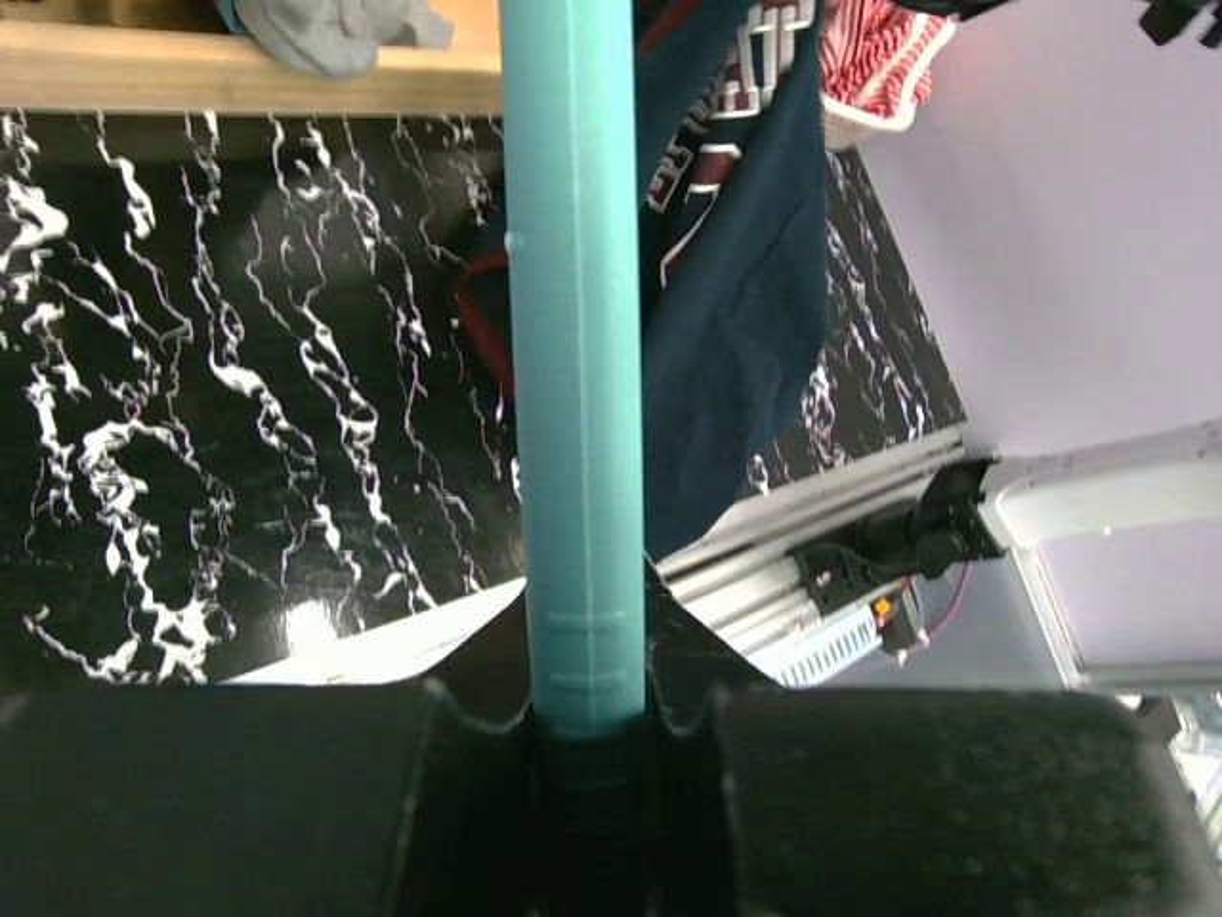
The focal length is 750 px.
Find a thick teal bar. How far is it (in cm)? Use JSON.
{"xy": [566, 48], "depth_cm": 5.8}
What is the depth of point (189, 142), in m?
0.485
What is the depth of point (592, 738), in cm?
7.1
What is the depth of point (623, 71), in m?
0.060
